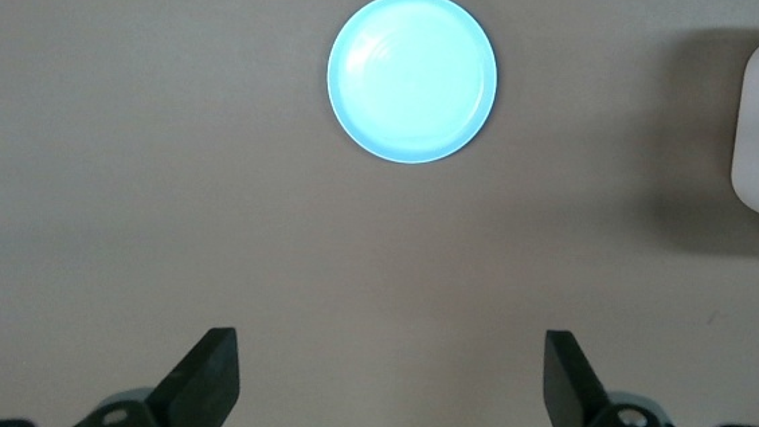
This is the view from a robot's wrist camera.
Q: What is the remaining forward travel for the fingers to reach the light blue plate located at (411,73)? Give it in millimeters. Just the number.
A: 428
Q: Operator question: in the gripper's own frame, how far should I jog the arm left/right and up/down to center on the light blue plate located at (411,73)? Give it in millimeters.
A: left: 4, up: 125
